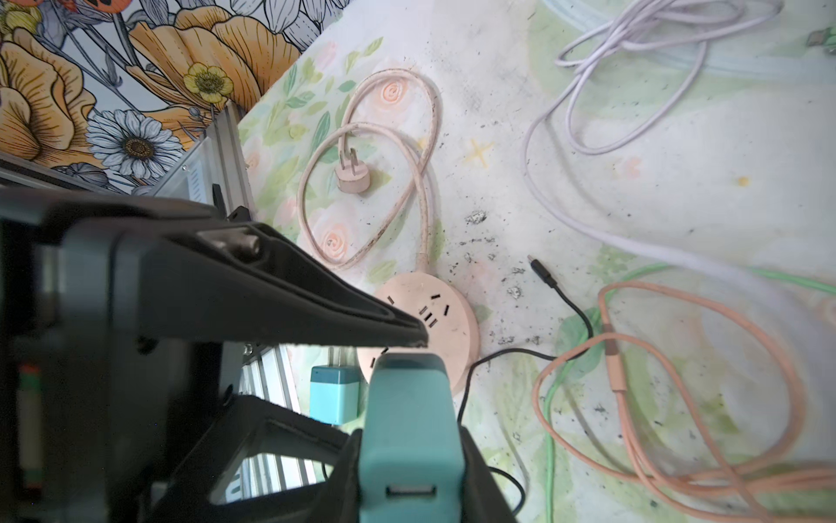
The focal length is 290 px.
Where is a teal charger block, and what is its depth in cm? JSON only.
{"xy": [409, 421], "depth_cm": 7.9}
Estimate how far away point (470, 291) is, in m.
0.248
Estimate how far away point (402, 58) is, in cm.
33.9
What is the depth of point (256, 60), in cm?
46.3
